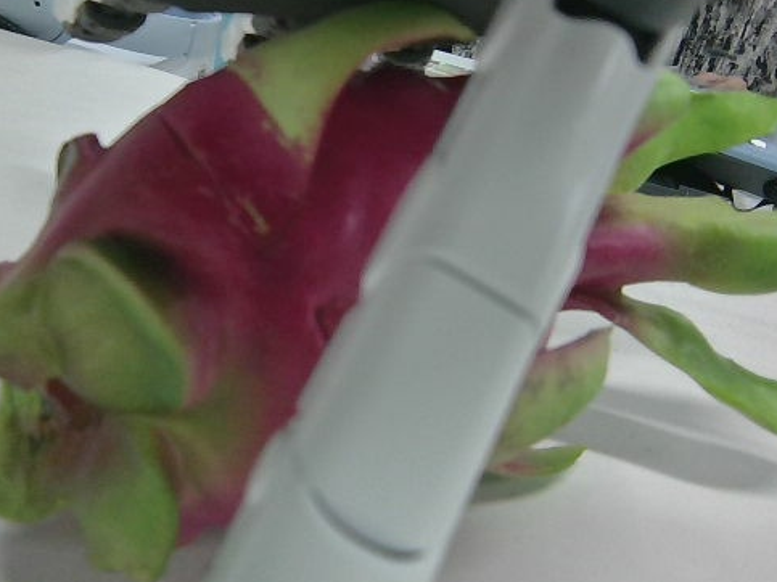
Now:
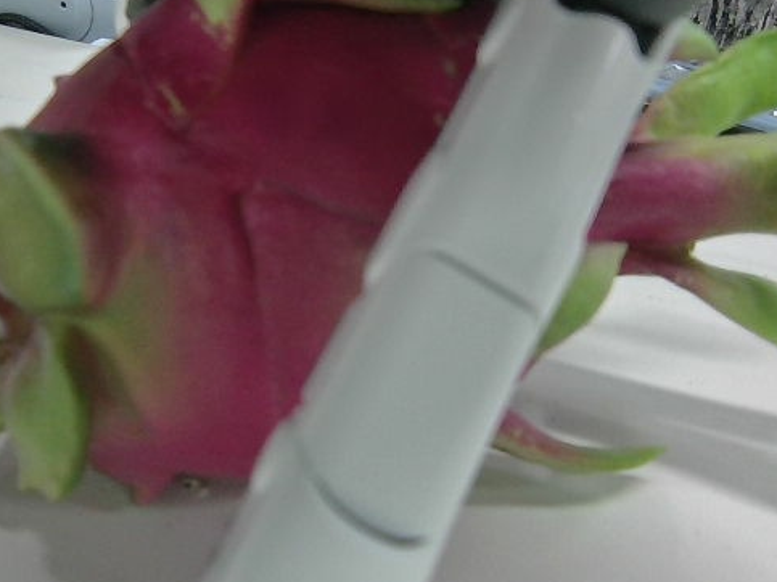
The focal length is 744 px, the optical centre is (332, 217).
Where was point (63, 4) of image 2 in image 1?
[37, 3]
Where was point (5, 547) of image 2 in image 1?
out of view
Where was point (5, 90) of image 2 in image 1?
out of view
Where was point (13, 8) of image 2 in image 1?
out of view
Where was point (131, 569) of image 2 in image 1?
out of view
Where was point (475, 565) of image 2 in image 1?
out of view
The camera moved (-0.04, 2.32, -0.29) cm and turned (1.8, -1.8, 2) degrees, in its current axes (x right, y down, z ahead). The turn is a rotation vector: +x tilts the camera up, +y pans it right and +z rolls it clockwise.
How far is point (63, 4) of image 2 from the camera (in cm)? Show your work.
In image 1: (37, 3)
Lens distortion: small
With the camera's turn undone = (37, 3) rotated by (-1.8, 1.8, -2) degrees = (59, 40)
Disparity in y = 40 - 4 = 36 px
Pixels from centre = 40 - 217 = -177 px
Depth = (focal length × move down - pixels from centre × move ahead) / disparity = (744 × 2.32 - (-177) × (-0.29)) / 36 = (1726.08 - 51.33) / 36 = 1674.75 / 36 = 46.5 cm
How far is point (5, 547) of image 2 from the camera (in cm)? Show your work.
In image 1: out of view, so can't triangulate
Depth by eye ≈ 13.1 cm
